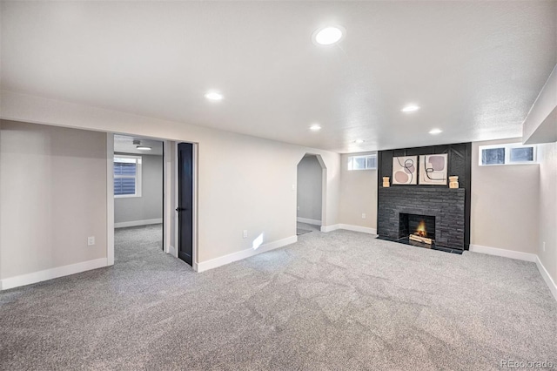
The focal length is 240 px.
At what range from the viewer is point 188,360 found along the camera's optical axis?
186 centimetres

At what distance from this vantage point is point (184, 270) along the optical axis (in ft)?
12.1

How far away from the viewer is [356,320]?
7.86ft

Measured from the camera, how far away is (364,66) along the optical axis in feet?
5.57

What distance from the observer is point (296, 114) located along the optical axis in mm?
2941

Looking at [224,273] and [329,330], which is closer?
[329,330]

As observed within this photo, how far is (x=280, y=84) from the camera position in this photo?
6.70 feet

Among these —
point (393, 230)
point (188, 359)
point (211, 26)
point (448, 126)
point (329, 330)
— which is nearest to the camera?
point (211, 26)

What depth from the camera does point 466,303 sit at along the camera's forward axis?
2754mm

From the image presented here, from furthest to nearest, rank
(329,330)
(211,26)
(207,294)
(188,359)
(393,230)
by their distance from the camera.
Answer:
(393,230)
(207,294)
(329,330)
(188,359)
(211,26)

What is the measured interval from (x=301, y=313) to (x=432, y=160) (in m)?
4.72

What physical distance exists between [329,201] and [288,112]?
13.8 ft

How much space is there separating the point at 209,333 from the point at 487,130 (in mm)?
4734

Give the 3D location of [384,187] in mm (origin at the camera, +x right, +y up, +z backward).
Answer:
(2738, -56, -6121)

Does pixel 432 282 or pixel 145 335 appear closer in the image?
pixel 145 335

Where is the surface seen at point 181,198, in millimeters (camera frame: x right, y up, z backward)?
(-1740, -242, -4238)

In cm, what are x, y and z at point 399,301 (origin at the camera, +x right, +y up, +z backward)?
(143, -136, -278)

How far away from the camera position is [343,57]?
5.15 ft

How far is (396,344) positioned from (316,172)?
5821 millimetres

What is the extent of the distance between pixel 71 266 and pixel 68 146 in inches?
69.3

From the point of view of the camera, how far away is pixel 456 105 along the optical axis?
2.52m

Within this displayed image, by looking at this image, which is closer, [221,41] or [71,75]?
[221,41]

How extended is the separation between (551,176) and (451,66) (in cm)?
312
